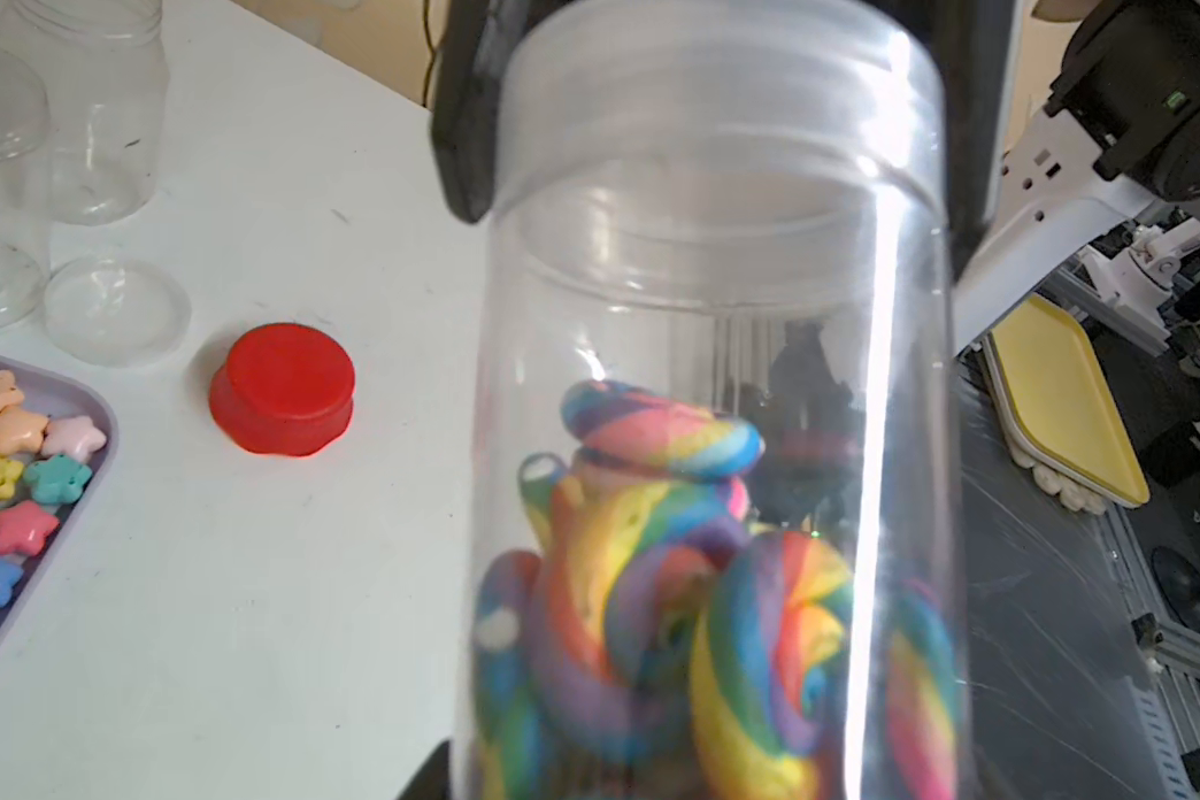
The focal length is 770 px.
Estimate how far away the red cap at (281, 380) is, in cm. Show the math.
Actual size ≈ 6.8 cm
Endpoints: (276, 453), (286, 323)
Apparent size = √((286 − 276)² + (453 − 323)²) = 130 px
Distance = focal length × actual size / apparent size = 770 × 6.8 / 130 = 40.3 cm
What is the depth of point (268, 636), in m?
0.370
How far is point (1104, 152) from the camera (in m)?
0.392
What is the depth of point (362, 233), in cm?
55.3
